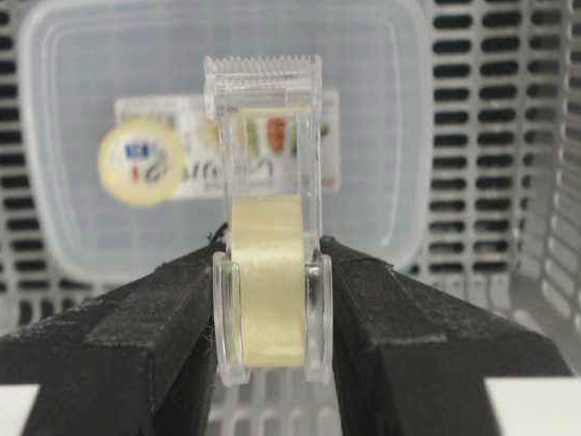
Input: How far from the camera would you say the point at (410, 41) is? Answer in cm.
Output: Approximately 34.3 centimeters.
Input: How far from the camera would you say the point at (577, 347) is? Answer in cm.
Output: Approximately 37.0 centimeters.
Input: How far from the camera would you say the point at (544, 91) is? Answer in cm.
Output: Approximately 40.4 centimeters.
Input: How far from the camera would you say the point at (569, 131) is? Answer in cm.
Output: Approximately 38.7 centimeters.
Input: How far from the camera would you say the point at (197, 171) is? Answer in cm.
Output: Approximately 35.6 centimeters.
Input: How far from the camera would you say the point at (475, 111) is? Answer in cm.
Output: Approximately 41.0 centimeters.
